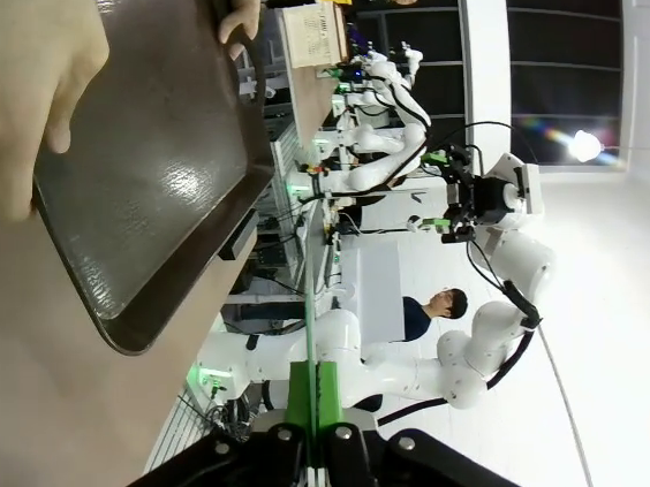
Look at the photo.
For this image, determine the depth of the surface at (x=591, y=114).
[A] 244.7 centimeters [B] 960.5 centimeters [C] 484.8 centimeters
[C]
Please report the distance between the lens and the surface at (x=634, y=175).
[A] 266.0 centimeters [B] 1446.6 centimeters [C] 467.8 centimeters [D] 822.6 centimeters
[C]
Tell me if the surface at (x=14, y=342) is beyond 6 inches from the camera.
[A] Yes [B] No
[A]
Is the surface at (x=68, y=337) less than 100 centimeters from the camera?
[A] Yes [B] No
[A]
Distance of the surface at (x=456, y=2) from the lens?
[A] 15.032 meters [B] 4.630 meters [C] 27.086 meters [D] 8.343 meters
[B]
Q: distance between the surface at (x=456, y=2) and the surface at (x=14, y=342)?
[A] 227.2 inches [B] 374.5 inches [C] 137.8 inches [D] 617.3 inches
[A]
